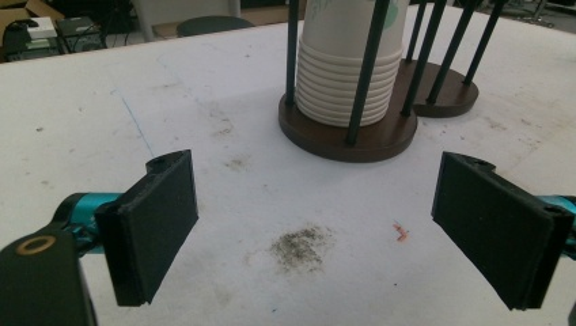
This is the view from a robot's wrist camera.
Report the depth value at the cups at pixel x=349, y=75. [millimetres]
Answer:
Depth: 187 mm.
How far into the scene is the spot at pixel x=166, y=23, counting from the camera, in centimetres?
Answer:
Around 167.1 cm.
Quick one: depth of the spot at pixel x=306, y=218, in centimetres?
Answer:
16.0 cm, roughly.
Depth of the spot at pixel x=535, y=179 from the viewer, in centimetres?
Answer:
The camera is 19.4 cm from the spot at pixel x=535, y=179.
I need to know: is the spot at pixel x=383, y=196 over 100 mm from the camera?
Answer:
yep
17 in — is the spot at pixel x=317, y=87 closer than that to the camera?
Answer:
yep
